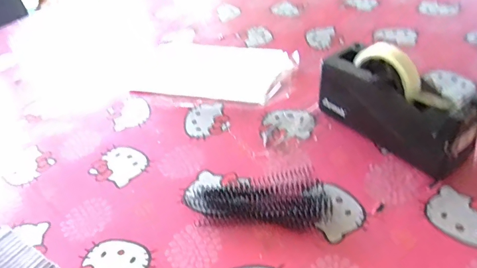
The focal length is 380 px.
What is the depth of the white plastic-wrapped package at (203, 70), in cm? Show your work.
Endpoints: (132, 65), (289, 76)
Actual size ~ 30.7 cm
Size in the image = sqrt((289 - 132)**2 + (76 - 65)**2) = 157 px
Distance from the camera = focal length * actual size / size in the image = 380 * 30.7 / 157 = 74.3 cm
